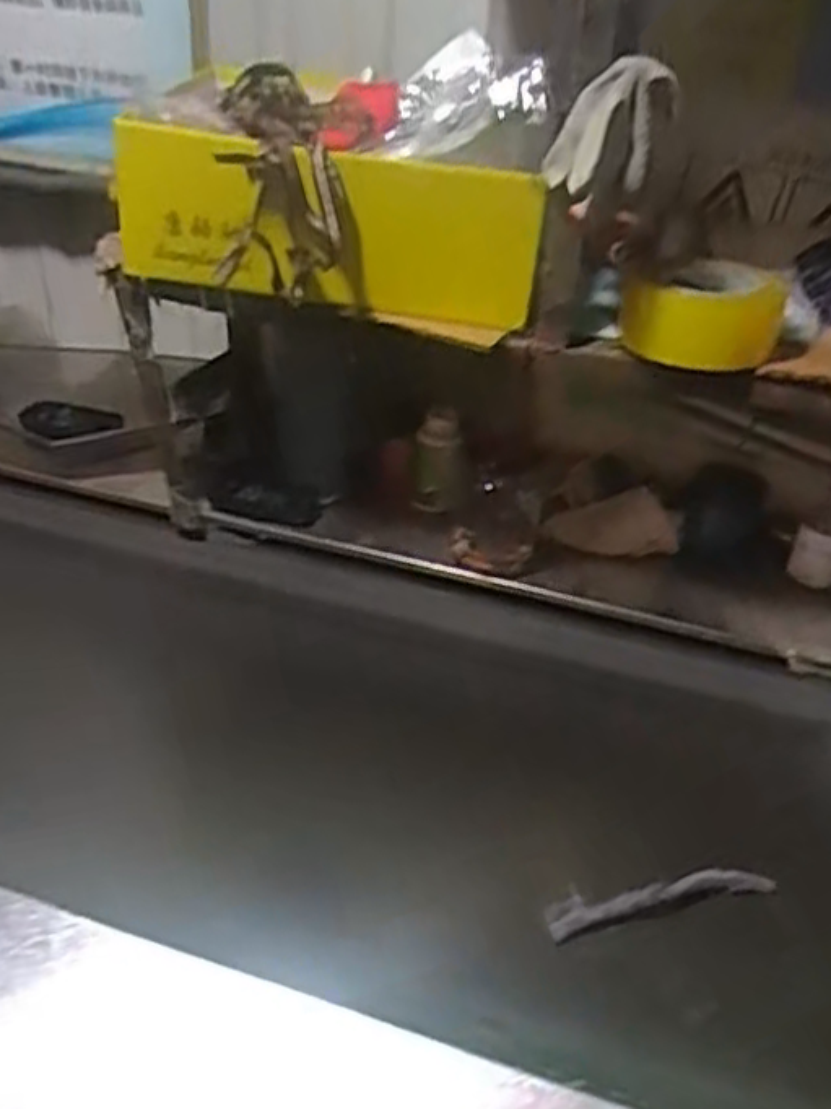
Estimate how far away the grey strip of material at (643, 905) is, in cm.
67.2
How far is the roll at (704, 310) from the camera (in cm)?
80.0
